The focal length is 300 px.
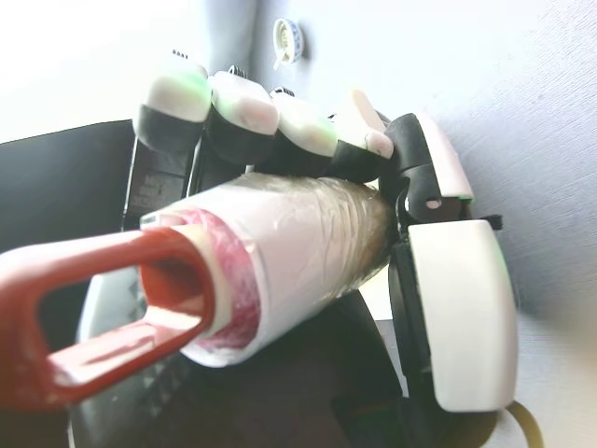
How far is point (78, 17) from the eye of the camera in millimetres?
278

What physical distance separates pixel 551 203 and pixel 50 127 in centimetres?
49.3

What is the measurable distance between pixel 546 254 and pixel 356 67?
19.5cm

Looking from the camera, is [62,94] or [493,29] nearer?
[493,29]

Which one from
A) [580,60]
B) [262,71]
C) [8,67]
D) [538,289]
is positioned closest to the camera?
[580,60]

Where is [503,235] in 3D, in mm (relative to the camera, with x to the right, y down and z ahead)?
(126, -3, 180)

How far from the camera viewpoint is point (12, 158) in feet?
1.106

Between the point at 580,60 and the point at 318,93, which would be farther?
the point at 318,93

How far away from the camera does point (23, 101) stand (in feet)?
1.002

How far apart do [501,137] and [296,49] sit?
8.64 inches

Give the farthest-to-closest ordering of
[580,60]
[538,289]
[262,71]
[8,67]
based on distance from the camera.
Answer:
[262,71] > [8,67] > [538,289] > [580,60]

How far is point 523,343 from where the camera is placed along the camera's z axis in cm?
19.3

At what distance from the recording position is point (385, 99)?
0.741 feet

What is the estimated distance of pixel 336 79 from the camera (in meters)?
0.271

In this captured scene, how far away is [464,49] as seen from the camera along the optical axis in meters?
0.162

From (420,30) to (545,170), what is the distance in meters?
0.114

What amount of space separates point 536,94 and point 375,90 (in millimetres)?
119

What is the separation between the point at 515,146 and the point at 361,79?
13.6 cm

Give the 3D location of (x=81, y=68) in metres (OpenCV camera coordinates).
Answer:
(-0.243, -0.191, 0.314)

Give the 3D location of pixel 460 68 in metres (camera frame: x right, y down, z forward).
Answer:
(0.093, -0.100, 0.167)

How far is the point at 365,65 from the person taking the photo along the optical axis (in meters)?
0.233

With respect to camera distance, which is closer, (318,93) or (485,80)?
(485,80)

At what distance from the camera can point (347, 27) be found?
23.6 centimetres
